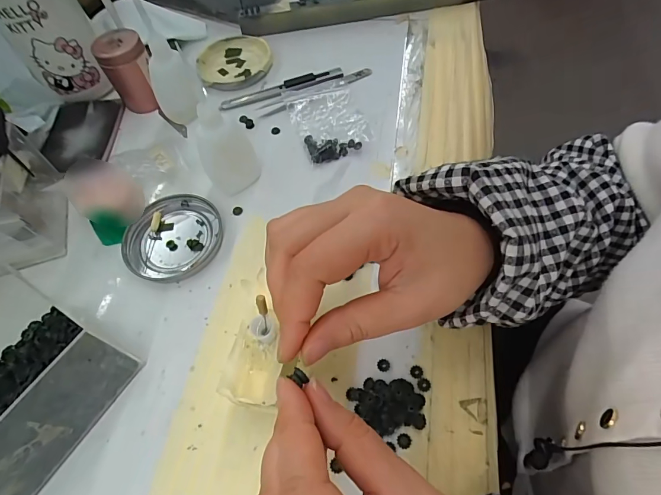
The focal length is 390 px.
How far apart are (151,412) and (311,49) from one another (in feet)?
1.264

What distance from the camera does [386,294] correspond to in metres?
0.185

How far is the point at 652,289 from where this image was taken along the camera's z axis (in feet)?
0.647

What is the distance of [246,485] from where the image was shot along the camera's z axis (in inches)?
9.19

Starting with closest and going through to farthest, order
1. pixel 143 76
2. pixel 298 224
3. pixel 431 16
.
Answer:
pixel 298 224 → pixel 143 76 → pixel 431 16

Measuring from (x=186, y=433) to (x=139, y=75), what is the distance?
1.061ft

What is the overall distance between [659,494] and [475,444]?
87 mm

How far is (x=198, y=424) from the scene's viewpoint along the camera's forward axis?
253mm

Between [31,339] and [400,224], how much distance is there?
10.41 inches

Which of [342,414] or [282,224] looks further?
[282,224]

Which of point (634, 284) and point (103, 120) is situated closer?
point (634, 284)

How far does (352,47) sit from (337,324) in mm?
366

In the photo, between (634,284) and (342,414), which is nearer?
(342,414)

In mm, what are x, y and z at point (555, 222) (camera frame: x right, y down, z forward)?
(132, -15, 230)

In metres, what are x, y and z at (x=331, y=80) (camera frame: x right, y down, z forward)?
(0.001, -0.169, 0.397)

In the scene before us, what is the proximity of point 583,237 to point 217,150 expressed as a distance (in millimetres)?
260

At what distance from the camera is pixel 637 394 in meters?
0.188

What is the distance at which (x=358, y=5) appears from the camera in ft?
1.456

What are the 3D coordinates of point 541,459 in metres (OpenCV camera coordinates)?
(0.138, 0.138, 0.256)

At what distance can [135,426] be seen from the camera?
0.255 meters

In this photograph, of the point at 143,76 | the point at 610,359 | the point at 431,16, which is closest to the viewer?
the point at 610,359

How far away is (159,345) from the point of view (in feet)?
0.920

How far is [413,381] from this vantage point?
253 mm
